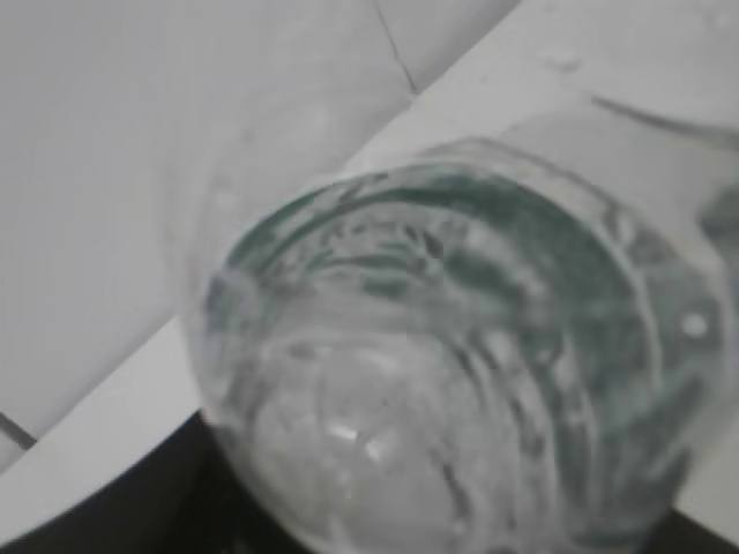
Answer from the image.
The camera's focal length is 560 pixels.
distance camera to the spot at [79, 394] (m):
0.333
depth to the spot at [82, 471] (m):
0.274
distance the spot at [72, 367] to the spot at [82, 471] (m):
0.075
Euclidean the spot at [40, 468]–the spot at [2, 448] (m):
0.037
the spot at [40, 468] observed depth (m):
0.286
